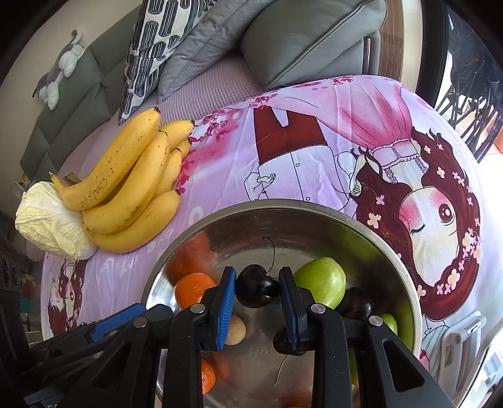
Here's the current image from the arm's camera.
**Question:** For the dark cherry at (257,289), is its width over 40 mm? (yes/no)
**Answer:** No.

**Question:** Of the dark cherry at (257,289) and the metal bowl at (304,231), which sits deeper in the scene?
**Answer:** The metal bowl is more distant.

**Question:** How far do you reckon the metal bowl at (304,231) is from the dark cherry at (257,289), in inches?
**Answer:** Somewhere around 2.5 in.

